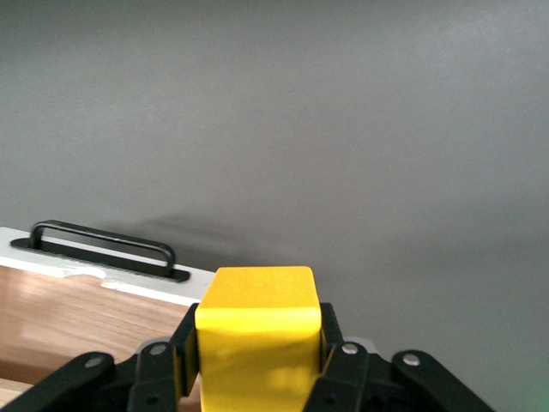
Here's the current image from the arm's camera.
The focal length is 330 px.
**Tell me if the small bright yellow cube @ (257,330) is nearer to the camera than 30 cm.**
Yes

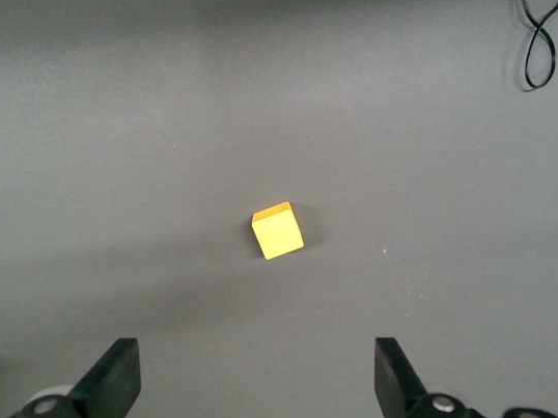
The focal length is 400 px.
**Tell me if the spot at pixel (229,157) is nearer to the camera than 20 cm.**
No

